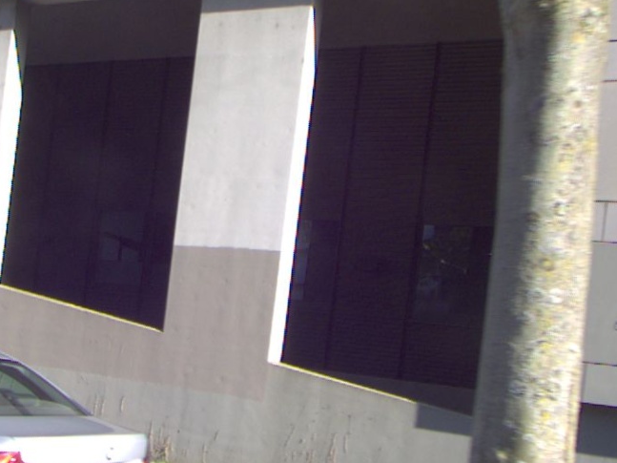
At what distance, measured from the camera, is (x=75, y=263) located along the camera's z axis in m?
18.6

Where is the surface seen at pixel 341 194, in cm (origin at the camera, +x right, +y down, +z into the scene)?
(53, -60, 1674)

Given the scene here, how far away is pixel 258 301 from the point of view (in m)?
9.63

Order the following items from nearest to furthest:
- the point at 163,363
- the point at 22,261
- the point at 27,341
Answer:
the point at 163,363, the point at 27,341, the point at 22,261

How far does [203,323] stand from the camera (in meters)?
9.81

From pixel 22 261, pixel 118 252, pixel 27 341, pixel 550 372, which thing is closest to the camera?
pixel 550 372

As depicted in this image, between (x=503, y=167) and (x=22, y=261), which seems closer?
(x=503, y=167)

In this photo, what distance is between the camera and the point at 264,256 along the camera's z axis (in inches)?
381

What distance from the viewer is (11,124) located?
450 inches

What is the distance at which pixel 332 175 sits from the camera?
55.4 ft

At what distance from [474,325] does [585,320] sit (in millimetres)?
11346

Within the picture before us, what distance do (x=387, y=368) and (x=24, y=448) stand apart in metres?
12.1

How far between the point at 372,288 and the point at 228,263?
6.73 meters

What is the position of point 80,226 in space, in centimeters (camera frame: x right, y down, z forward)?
(-459, -12, 1866)

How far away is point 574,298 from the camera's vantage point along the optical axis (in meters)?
4.30

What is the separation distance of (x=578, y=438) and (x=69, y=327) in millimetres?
7306

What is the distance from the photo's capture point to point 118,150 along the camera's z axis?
1860 centimetres

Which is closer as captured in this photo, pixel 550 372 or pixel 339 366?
pixel 550 372

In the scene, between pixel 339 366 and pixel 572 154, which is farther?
pixel 339 366

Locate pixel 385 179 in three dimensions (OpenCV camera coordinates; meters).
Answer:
(1.24, -0.81, 16.54)

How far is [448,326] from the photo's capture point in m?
15.7

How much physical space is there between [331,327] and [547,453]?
12.2 meters

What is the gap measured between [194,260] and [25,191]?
1055 cm
